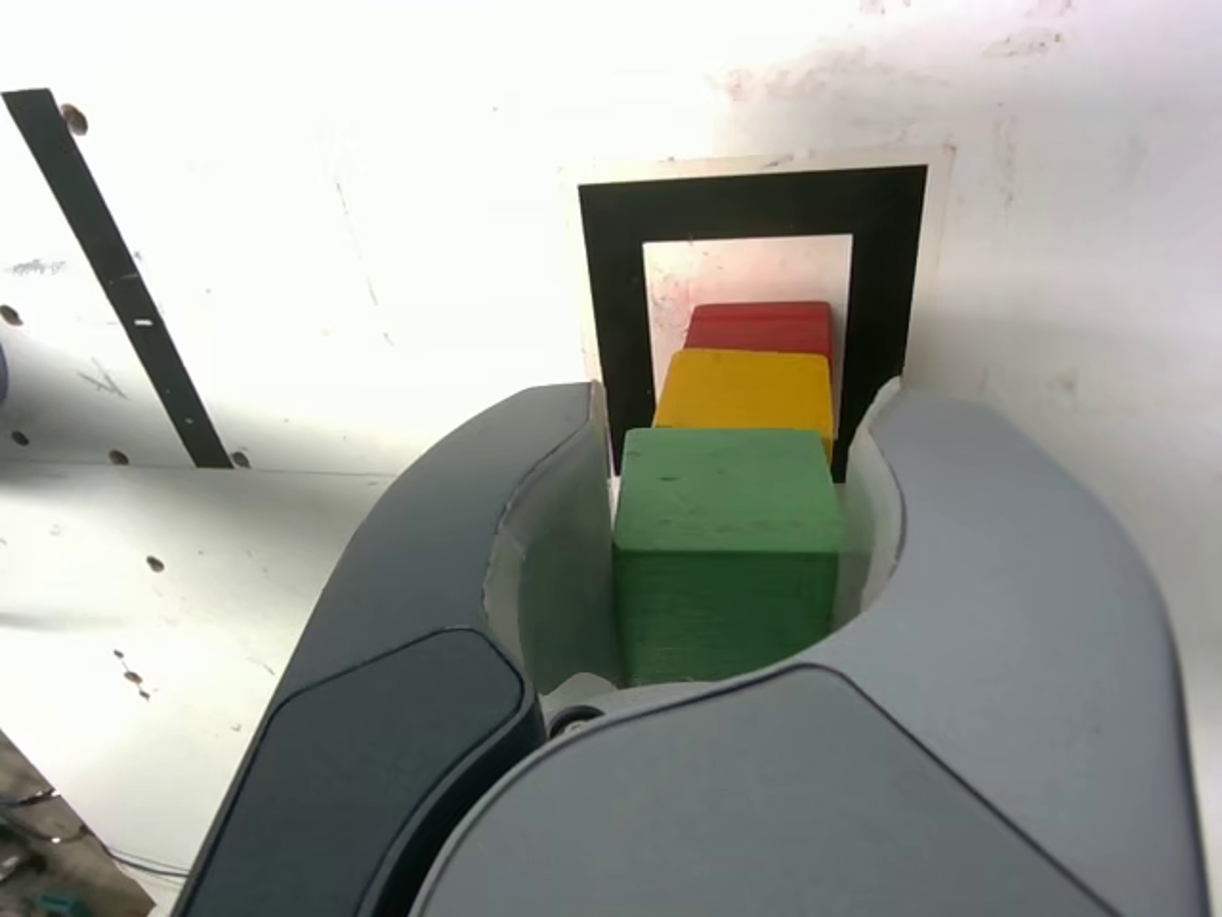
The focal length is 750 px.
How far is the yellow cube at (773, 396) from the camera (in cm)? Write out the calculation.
Real size ≈ 4.1 cm
Edges: (667, 377), (832, 408)
Size in the image = √((832 - 667)² + (408 - 377)²) = 168 px
Distance = focal length · real size / size in the image = 750 · 4.1 / 168 = 18.3 cm
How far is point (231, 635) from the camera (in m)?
0.394
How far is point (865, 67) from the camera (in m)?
0.189
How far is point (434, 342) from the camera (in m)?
0.263
